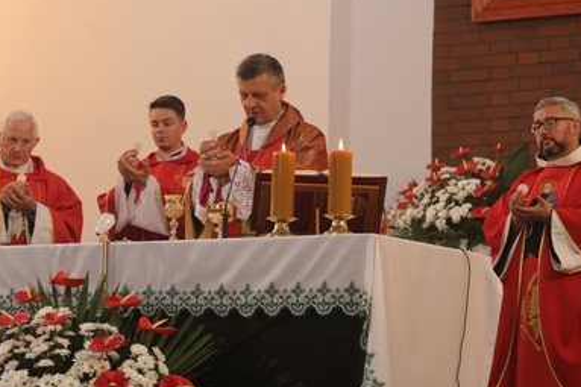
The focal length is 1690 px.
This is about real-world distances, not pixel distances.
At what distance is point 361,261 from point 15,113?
11.7ft

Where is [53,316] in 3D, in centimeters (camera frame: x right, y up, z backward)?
(-89, -46, -633)

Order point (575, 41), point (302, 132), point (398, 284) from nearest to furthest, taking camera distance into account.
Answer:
point (398, 284)
point (302, 132)
point (575, 41)

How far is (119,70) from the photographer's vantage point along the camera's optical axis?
12.1 metres

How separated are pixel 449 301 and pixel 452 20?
4913 mm

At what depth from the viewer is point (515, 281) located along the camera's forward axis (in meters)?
8.24

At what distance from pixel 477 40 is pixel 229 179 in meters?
4.13

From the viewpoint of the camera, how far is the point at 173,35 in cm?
1189

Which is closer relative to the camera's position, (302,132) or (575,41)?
(302,132)

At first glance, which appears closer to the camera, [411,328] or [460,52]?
[411,328]

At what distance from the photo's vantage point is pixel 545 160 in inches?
334

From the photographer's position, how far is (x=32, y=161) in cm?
940

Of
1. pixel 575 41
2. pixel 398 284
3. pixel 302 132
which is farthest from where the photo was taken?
pixel 575 41

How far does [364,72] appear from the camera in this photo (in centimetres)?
1128

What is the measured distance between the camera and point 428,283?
251 inches

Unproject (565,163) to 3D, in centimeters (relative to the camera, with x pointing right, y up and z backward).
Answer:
(135, 15, -837)

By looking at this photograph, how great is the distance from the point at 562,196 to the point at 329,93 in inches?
123

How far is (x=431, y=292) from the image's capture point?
21.0 feet

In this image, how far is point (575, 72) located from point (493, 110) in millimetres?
588

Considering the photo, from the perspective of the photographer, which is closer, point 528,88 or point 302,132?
point 302,132

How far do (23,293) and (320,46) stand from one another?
508 centimetres

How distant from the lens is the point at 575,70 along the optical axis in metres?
10.7

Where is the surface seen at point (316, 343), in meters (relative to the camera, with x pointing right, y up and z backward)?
(0.09, -0.56, -6.31)
